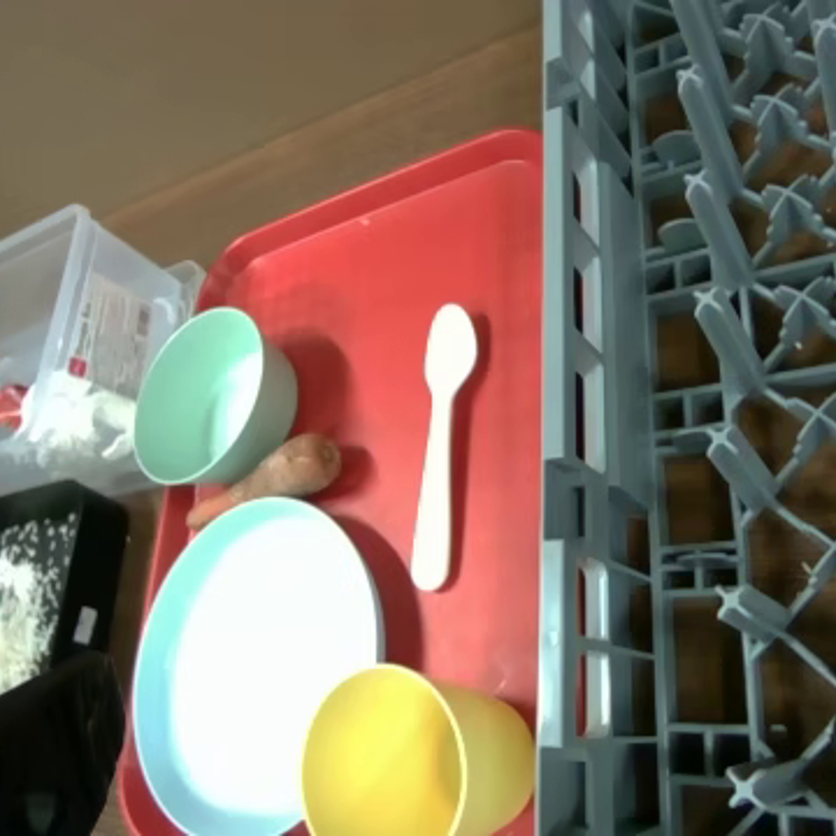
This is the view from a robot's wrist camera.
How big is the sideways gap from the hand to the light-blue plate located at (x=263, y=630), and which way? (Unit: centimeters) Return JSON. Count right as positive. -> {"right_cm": -12.7}
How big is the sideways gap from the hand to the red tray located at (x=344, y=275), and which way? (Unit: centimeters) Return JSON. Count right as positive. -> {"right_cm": -9.5}
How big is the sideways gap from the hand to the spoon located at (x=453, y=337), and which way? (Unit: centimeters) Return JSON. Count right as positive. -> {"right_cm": -1.7}
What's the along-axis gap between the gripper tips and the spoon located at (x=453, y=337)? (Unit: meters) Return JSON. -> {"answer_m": 0.338}
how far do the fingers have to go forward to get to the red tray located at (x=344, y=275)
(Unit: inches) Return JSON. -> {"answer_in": 17.0}
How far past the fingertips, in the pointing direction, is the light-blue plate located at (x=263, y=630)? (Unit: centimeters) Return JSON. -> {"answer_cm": 27.1}
